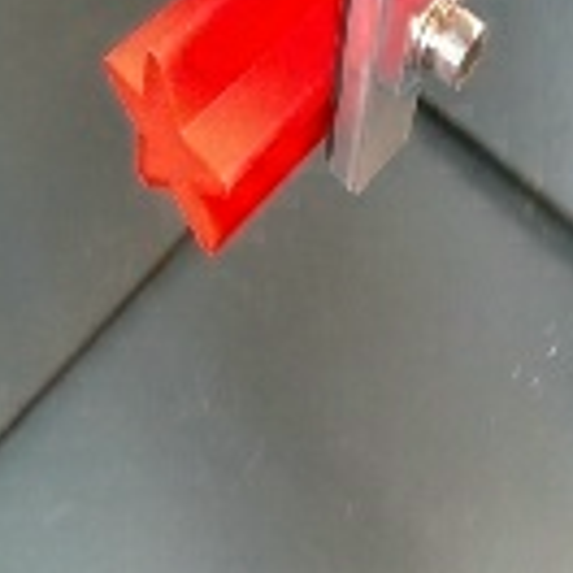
[request] So how far is the point at (306, 544) from the point at (462, 340) (centimetres)? Round it.
[reply] 9
[request] Give me the depth of the point at (275, 566). I need it in centimetres. Round it.
[reply] 23
[request] How far is the point at (249, 466) from the point at (275, 566) (centimetres)? Round it.
[reply] 3
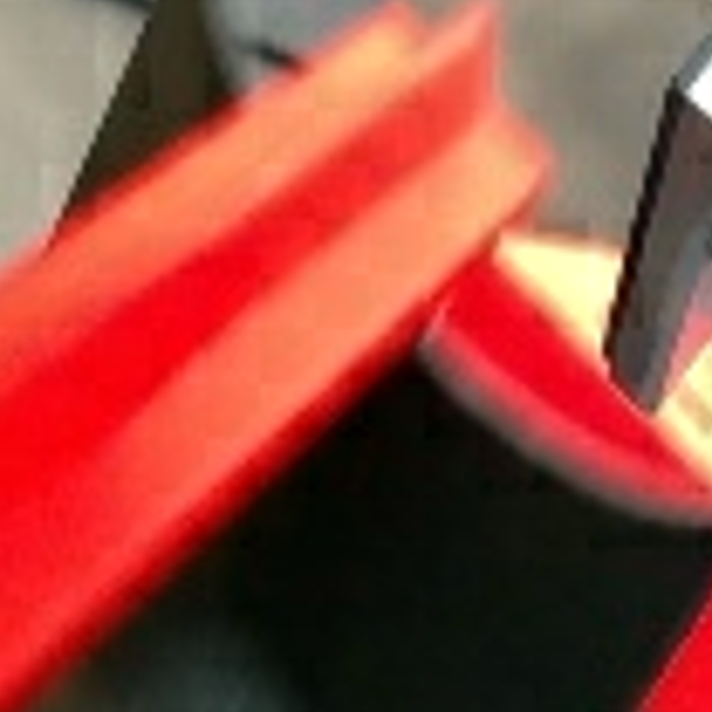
[request] So how far is the point at (99, 92) from the point at (544, 44) (centimetres)? Round it.
[reply] 33
[request] Give me the depth of the point at (564, 681). I need it in centimetres. Round it.
[reply] 16
[request] How far is the point at (140, 626) from the point at (530, 195) (centimetres)? Round it.
[reply] 8
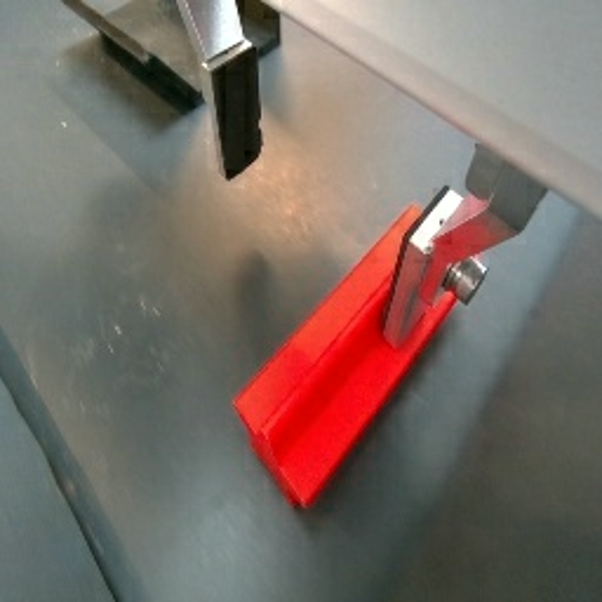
[request] So how far is the point at (130, 238) from the point at (48, 485) (centimetres)? Round it.
[reply] 10
[request] Give me the depth of the point at (245, 297). I need it in centimetres. Round it.
[reply] 17
[request] How far is the point at (462, 323) from the point at (572, 509) (centimetres)? Round it.
[reply] 7
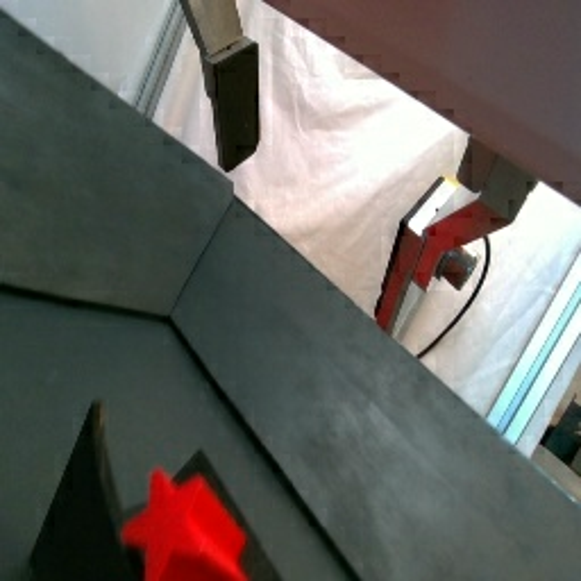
[request] So how far is the point at (514, 239) from the point at (366, 139) (centimetres)? Round it.
[reply] 26
[request] Give me the depth of the point at (423, 525). I need it in centimetres. Round it.
[reply] 34
[request] How far is the point at (436, 289) from the point at (41, 523) (centimetres)? Round it.
[reply] 51
